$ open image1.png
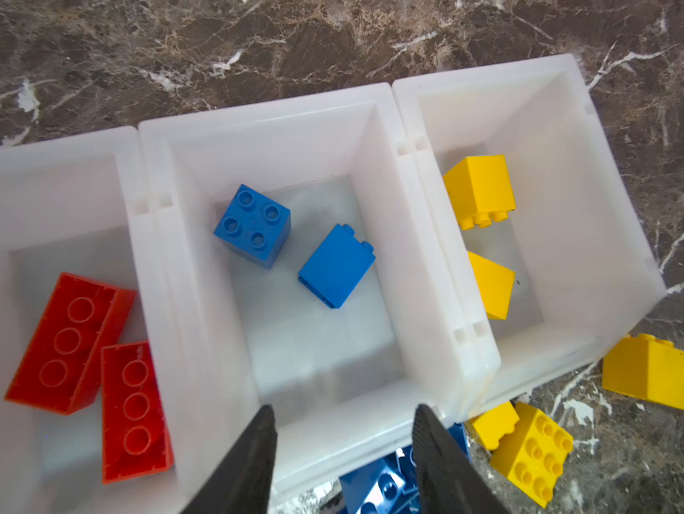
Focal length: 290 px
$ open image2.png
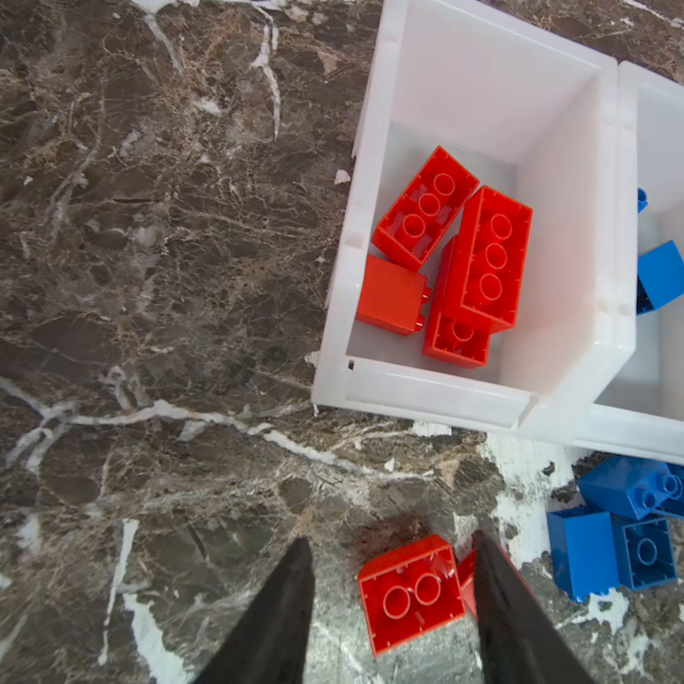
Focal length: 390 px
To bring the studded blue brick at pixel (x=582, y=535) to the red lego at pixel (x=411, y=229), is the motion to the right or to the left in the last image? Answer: left
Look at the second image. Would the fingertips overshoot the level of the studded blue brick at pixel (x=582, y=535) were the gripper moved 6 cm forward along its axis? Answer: no
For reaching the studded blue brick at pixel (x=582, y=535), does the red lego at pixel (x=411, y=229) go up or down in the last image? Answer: down
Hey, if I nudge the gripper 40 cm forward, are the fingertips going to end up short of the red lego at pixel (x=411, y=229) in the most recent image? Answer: no
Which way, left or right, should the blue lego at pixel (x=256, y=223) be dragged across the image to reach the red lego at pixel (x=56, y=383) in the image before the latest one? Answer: left
